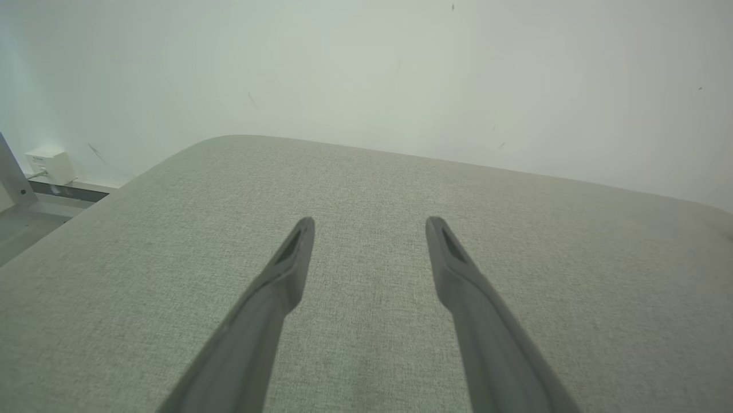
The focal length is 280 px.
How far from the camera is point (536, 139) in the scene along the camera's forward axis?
618 millimetres

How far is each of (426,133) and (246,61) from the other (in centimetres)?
41.7

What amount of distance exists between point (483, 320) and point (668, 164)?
902 mm

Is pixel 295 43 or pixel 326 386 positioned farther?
pixel 295 43

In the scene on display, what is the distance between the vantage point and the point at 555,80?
553 mm

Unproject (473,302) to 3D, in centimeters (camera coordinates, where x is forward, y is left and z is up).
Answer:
(7.0, -2.7, -2.1)

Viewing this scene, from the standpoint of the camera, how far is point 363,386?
0.562 feet

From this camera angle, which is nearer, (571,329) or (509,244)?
(571,329)

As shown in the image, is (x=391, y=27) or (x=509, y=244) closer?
(x=509, y=244)

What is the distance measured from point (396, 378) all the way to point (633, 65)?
748 millimetres

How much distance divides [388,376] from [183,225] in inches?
9.06

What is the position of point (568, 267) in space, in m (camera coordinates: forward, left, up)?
(0.263, -0.195, -0.048)

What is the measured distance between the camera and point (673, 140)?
59.2 centimetres

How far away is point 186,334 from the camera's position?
18.3cm

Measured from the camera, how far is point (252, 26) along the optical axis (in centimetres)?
53.6

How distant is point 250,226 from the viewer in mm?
267

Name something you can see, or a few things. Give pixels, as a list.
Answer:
- white box (48,163)

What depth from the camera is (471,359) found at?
0.066 m
